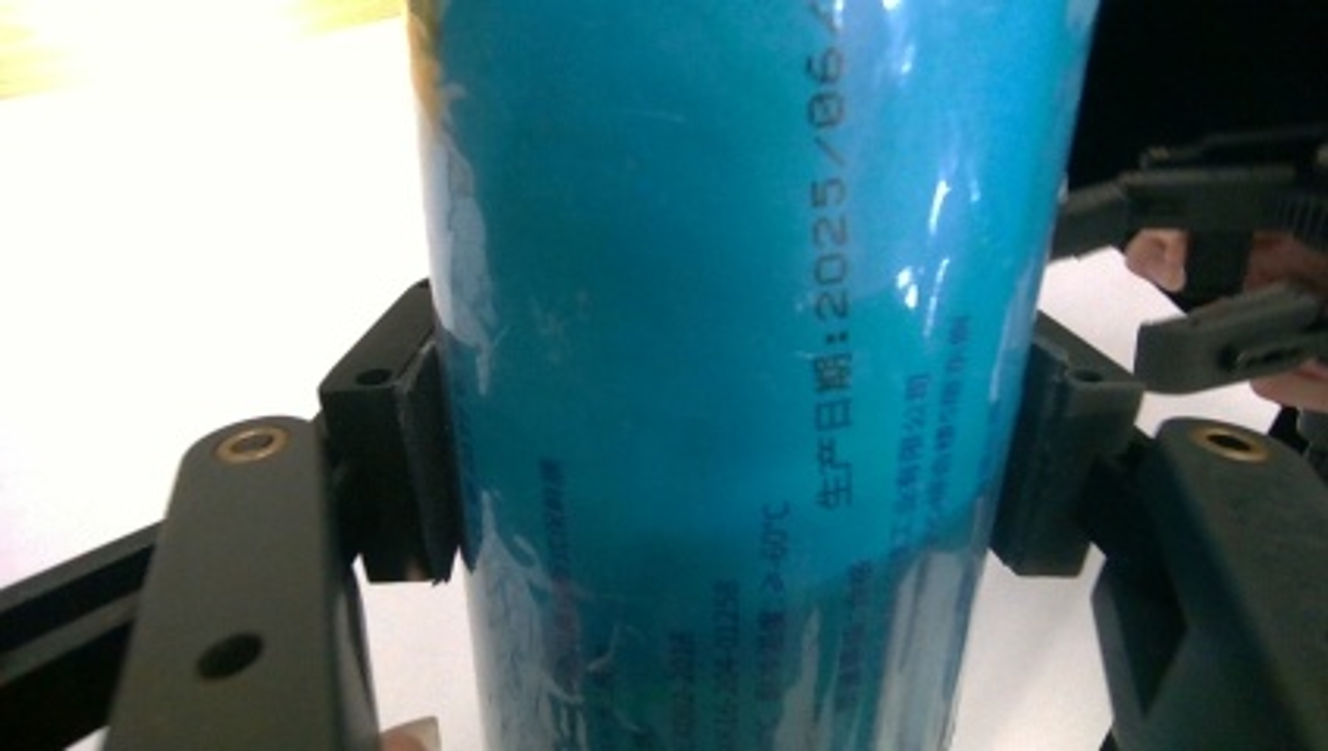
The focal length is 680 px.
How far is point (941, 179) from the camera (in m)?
0.06
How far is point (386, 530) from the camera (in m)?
0.08
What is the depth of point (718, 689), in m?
0.07
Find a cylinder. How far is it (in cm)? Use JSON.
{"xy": [737, 377], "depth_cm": 6.2}
